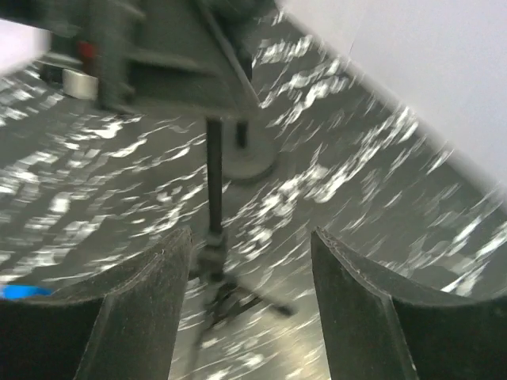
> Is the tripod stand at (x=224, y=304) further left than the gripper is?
yes
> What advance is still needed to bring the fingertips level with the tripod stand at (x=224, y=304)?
6.4cm
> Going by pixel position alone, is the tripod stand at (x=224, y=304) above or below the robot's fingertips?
below
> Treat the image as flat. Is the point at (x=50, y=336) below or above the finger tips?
below
